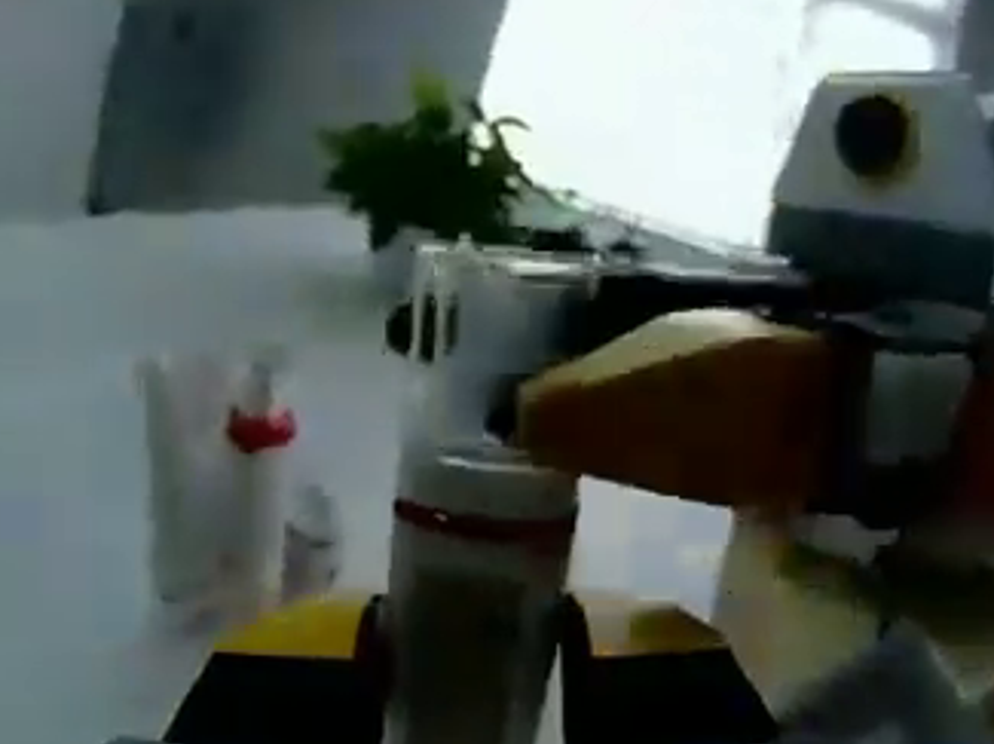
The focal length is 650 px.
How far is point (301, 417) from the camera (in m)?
0.627
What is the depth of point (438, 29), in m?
2.440
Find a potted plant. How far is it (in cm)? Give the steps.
Position in the image: (429, 176)
Endpoints: (365, 216), (504, 138)
Size in the image = √((504 - 365)² + (216 - 138)²) = 159 px
Real size ≈ 27.1 cm
Depth = focal length × real size / size in the image = 650 × 27.1 / 159 = 110.8 cm
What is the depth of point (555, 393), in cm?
8.1
